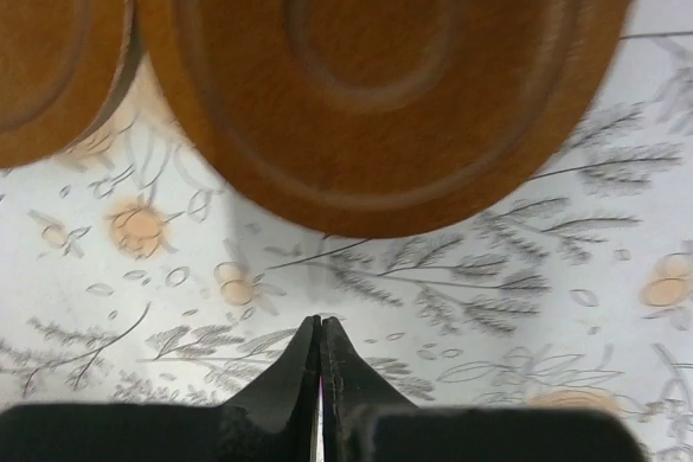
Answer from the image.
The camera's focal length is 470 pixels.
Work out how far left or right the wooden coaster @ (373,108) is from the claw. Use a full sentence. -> The side-to-side move that centers the gripper on the wooden coaster @ (373,108) is 13 mm to the right.
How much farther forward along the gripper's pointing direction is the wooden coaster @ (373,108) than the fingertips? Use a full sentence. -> The axial distance from the jaws to the wooden coaster @ (373,108) is 23 mm.
